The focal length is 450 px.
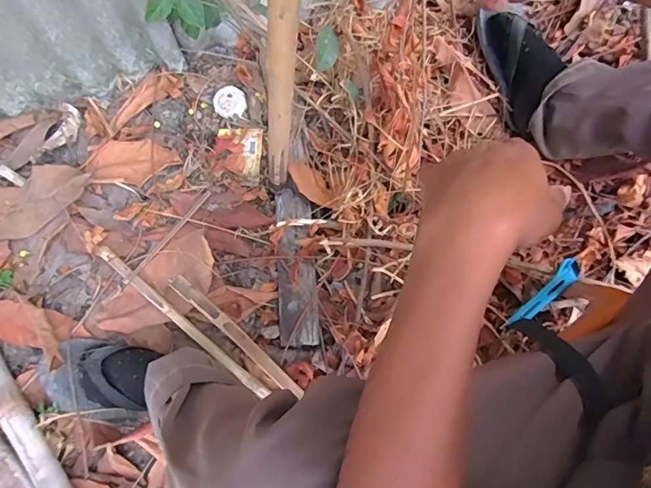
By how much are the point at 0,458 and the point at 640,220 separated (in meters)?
1.06

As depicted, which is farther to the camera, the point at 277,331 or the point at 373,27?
the point at 373,27

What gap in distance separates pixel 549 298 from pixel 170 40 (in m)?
0.76

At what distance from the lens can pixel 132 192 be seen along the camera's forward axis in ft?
2.57

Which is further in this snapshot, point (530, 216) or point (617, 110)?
point (617, 110)

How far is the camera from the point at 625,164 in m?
0.76

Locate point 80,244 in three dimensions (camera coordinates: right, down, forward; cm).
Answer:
(-41.3, 0.1, 76.4)

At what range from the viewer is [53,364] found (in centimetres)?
67.6

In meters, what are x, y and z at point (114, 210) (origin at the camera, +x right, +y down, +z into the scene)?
(-0.364, -0.057, 0.782)

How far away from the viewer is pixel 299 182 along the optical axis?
0.74 m

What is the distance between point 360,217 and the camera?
2.400ft

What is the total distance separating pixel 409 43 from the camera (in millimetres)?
714

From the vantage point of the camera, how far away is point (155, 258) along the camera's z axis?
2.451 ft

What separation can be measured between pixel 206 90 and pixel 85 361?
1.660ft

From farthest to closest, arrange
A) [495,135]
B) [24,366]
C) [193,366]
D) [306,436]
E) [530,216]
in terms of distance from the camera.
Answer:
1. [495,135]
2. [24,366]
3. [193,366]
4. [306,436]
5. [530,216]

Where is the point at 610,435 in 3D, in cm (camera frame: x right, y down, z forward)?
(23.2, 15.6, 36.9)

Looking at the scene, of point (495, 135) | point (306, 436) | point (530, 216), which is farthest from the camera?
point (495, 135)

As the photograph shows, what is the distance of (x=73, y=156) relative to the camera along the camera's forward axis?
0.79 meters

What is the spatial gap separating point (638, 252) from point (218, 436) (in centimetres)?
72.5

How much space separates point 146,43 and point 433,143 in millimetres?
523

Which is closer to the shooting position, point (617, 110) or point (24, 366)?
point (617, 110)

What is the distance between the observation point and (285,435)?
321 millimetres

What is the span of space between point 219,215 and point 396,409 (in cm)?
56.9
